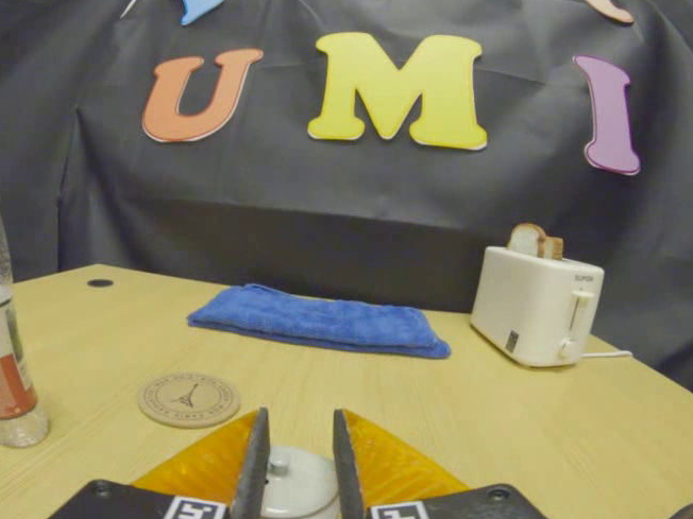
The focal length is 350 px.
What's the z-distance of point (490, 59) from the camera? Answer in a sentence. Answer: The estimated depth of point (490, 59) from the camera is 55.0 cm.
Where along the depth axis is point (277, 357), counting from the camera? Answer in a sentence. Answer: The distance from the camera to point (277, 357) comes out to 39.2 cm.
I want to know how far point (350, 308) is from the camera. Answer in a sentence. Answer: The range from the camera to point (350, 308) is 54.6 cm.
What is the depth value of point (253, 49)? Answer in a sentence. Answer: The camera sees point (253, 49) at a depth of 65.3 cm.
How far from the camera would you say point (505, 118) is? Answer in a sentence. Answer: Relative to the camera, point (505, 118) sits at a depth of 56.2 cm.
Give me the range from the camera to point (477, 255). Answer in a sentence. Answer: Point (477, 255) sits 62.0 cm from the camera.
